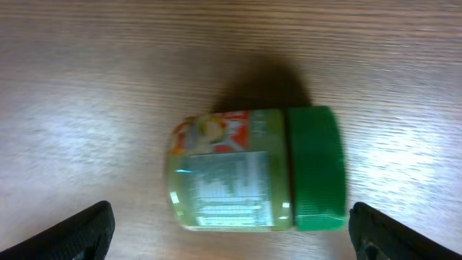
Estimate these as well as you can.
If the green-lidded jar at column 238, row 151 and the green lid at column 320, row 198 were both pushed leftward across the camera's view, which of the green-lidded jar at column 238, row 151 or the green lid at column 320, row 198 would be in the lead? The green-lidded jar
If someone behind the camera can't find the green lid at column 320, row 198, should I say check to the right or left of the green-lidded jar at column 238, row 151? Right
